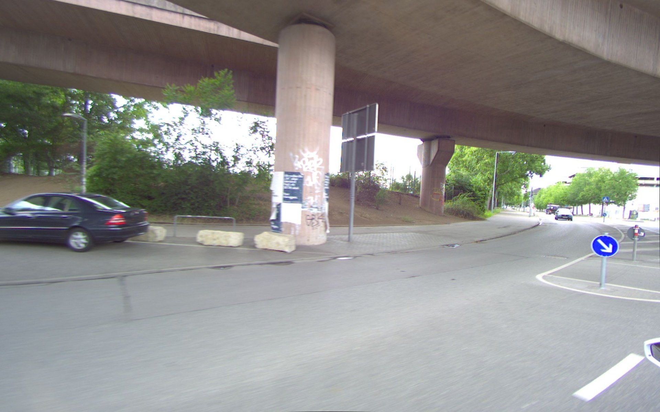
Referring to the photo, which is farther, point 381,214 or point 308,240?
point 381,214

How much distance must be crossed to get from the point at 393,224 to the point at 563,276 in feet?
36.6

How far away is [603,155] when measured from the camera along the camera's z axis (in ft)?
102

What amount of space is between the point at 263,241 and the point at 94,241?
464cm

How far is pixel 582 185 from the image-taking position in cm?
7962

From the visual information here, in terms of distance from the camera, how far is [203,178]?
55.5ft

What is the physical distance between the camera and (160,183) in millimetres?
16974

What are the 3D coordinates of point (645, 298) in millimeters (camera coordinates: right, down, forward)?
(5325, 1479, 5763)

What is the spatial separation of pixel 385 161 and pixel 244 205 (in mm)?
16560

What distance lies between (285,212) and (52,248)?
20.3 feet

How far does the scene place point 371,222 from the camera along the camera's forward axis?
18.5 m

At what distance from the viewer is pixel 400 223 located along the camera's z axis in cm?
1884

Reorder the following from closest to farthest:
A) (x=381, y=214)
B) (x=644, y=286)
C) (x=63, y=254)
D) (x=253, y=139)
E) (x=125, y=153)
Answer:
1. (x=644, y=286)
2. (x=63, y=254)
3. (x=125, y=153)
4. (x=253, y=139)
5. (x=381, y=214)

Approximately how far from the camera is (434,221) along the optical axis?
71.3 feet

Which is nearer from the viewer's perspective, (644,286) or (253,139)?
(644,286)

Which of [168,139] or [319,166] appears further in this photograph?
[168,139]

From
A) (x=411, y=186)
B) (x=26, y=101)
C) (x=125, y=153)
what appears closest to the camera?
(x=125, y=153)

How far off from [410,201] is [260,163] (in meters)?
15.1

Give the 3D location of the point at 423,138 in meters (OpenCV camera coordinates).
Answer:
(7.68, -5.62, 28.49)

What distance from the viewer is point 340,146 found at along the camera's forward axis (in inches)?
540

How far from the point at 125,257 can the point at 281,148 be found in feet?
17.8

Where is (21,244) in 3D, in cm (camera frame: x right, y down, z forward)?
(-802, 89, 871)

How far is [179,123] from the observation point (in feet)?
49.4
